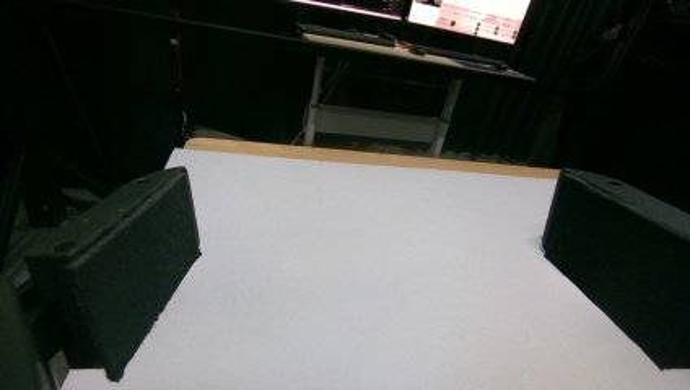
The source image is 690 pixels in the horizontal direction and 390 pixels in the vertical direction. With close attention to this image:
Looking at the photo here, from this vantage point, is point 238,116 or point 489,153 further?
point 489,153

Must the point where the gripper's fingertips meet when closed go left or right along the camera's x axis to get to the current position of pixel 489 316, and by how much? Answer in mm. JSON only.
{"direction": "right", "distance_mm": 121}

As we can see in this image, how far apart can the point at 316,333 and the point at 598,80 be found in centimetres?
130.0

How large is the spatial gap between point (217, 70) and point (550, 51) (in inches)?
84.05

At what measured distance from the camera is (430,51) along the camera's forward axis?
1.656 m

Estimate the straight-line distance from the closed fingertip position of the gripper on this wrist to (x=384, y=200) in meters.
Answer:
0.359

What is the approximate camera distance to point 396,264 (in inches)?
13.75

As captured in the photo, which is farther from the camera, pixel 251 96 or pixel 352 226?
pixel 251 96

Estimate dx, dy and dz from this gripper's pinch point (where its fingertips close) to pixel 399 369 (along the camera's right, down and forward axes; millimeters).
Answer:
(33, 126, 136)

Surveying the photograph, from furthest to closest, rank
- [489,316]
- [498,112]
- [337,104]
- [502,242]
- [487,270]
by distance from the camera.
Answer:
[498,112]
[337,104]
[502,242]
[487,270]
[489,316]

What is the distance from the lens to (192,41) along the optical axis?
193.2 cm

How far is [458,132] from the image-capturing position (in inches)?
105.76

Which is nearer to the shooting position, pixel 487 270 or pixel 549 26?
pixel 487 270

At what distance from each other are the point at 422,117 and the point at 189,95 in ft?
4.511

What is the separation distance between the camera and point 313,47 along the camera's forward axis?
1288mm

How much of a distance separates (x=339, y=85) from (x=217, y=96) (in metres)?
0.736

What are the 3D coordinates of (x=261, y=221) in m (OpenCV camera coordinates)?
(-0.088, 0.028, 0.371)

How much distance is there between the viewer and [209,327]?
24.6cm

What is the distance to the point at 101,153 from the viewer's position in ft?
4.421

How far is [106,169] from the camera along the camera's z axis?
4.630ft

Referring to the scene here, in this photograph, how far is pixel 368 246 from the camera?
366 millimetres

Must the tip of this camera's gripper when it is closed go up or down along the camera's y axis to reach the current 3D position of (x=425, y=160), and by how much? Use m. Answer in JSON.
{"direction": "up", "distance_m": 0.062}

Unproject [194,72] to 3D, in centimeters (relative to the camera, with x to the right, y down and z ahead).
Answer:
(-86.1, -70.4, 200.9)

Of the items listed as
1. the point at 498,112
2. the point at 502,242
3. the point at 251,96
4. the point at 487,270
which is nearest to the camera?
the point at 487,270

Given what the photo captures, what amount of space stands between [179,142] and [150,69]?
0.355m

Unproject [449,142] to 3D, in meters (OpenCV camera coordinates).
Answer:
(0.806, -0.409, 2.719)

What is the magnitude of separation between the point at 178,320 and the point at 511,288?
0.300 metres
